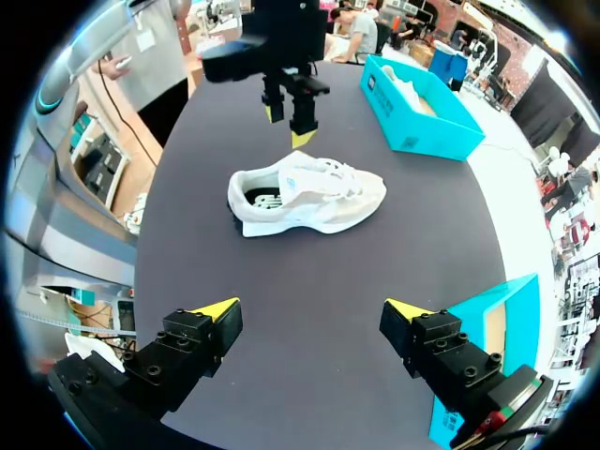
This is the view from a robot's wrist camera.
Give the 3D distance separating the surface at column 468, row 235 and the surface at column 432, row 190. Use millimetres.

155

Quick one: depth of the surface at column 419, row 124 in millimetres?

366

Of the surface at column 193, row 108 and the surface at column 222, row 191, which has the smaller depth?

surface at column 222, row 191

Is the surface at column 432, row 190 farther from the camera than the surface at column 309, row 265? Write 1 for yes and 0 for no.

1

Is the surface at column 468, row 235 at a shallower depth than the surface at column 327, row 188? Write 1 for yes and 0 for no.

0

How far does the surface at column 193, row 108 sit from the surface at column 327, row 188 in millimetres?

592

